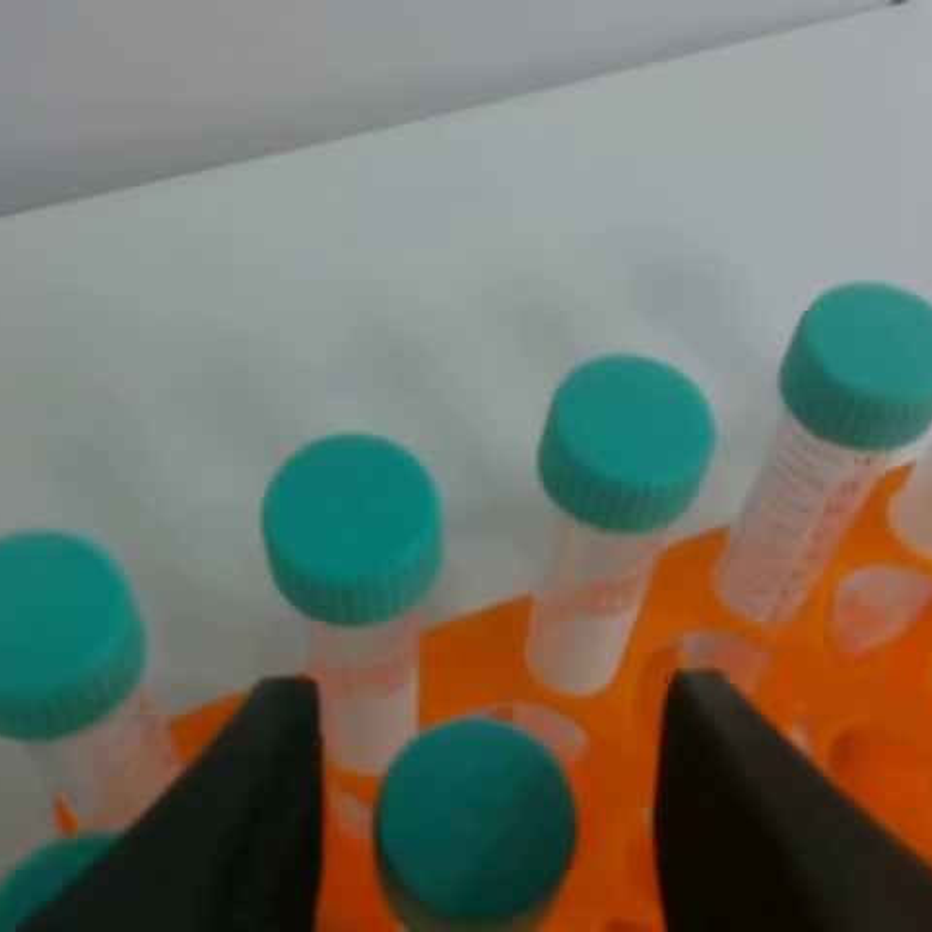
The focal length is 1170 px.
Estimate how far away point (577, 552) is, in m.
0.147
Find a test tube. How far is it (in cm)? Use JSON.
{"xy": [476, 839], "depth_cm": 10.6}
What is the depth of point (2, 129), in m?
0.309
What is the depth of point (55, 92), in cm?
30.6
